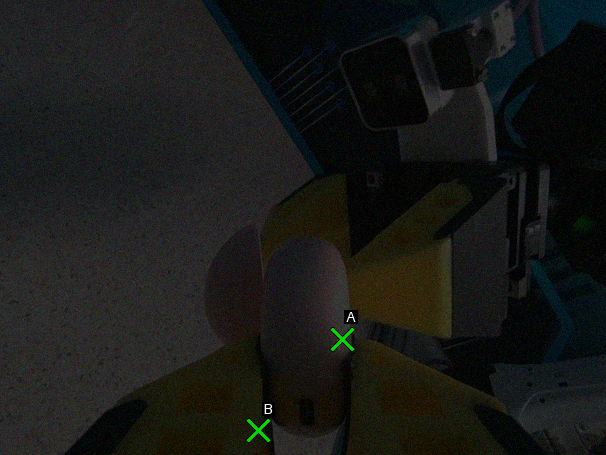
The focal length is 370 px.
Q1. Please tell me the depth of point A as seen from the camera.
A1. 78mm

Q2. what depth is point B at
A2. 62mm

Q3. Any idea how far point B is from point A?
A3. 25mm

